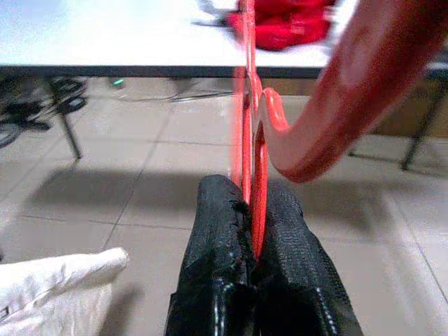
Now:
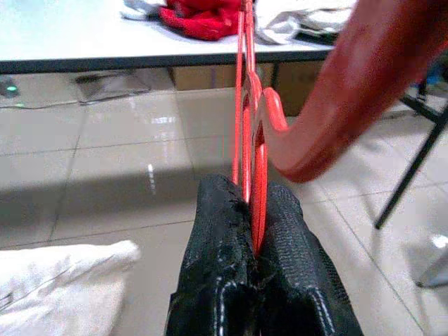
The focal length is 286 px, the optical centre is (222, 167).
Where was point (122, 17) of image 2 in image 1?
[197, 22]
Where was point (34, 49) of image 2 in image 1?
[100, 55]
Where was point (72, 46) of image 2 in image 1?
[133, 53]
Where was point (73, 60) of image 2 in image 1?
[128, 68]
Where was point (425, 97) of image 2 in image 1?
out of view
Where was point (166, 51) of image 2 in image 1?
[219, 62]
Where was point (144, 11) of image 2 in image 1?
[219, 16]
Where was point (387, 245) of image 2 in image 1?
out of view
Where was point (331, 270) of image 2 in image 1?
on the gripper
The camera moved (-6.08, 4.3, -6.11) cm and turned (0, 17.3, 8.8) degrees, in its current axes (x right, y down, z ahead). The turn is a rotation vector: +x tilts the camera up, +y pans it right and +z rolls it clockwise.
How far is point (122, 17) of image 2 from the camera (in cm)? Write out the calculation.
Match in image 1: (197, 22)
Lens distortion: small
Corrected for the turn = (197, 22) rotated by (0, -17.3, -8.8) degrees = (80, 22)
Shift in x = 80 − 122 = -42 px
Pixels from centre = 80 − 222 = -142 px
Depth = (focal length × move right − pixels from centre × move ahead) / shift = (286 × (-6.08) − (-142) × (-6.11)) / (-42) = (-1738.88 − 867.62) / (-42) = -2606.5 / (-42) = 62.1 cm
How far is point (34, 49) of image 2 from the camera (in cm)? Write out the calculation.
Match in image 1: (100, 55)
Lens distortion: small
Corrected for the turn = (100, 55) rotated by (0, -17.3, -8.8) degrees = (-42, 62)
Shift in x = -42 − 34 = -76 px
Pixels from centre = -42 − 222 = -264 px
Depth = (focal length × move right − pixels from centre × move ahead) / shift = (286 × (-6.08) − (-264) × (-6.11)) / (-76) = (-1738.88 − 1613.04) / (-76) = -3351.92 / (-76) = 44.1 cm
